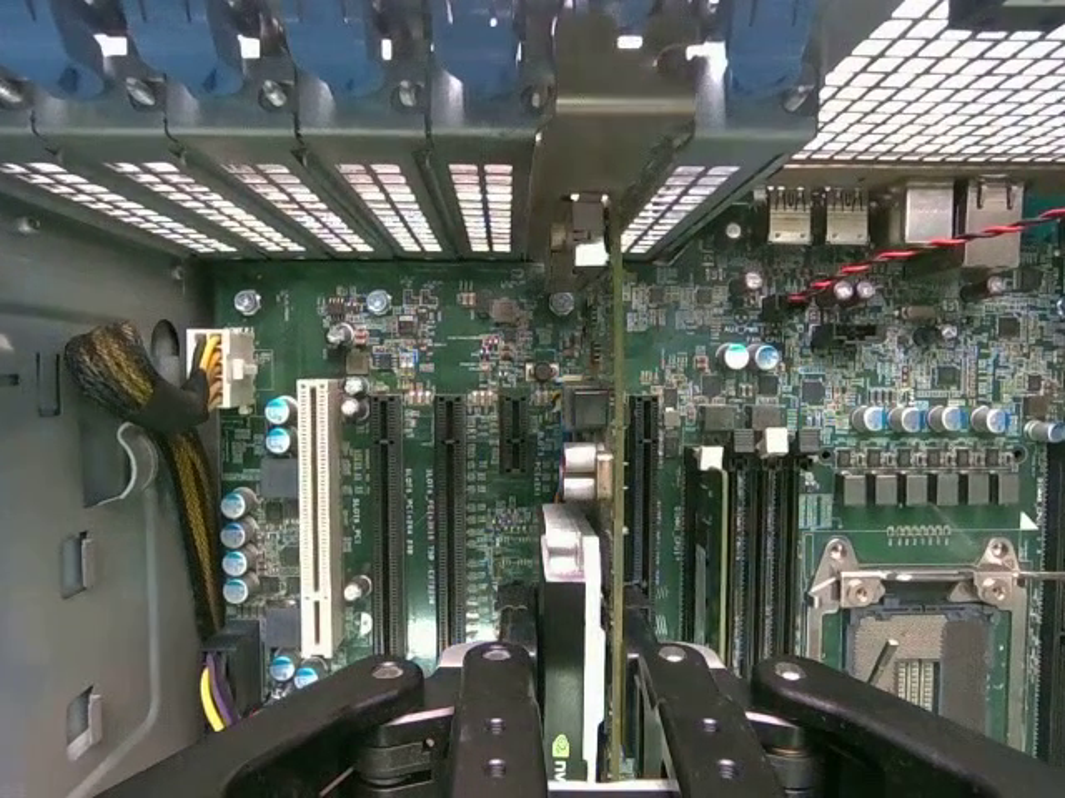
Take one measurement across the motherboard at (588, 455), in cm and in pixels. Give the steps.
True size: about 27.7 cm
Edges: (221, 430), (1048, 487)
Size in the image = sqrt((1048 - 221)^2 + (487 - 430)^2) = 829 px
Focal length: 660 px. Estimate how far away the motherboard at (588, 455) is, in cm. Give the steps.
Depth = focal length * true size / size in the image = 660 * 27.7 / 829 = 22.1 cm
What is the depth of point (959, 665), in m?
0.220
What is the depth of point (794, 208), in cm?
19.6
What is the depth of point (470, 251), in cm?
19.7
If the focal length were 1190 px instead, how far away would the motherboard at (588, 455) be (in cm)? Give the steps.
Depth = focal length * true size / size in the image = 1190 * 27.7 / 829 = 39.8 cm
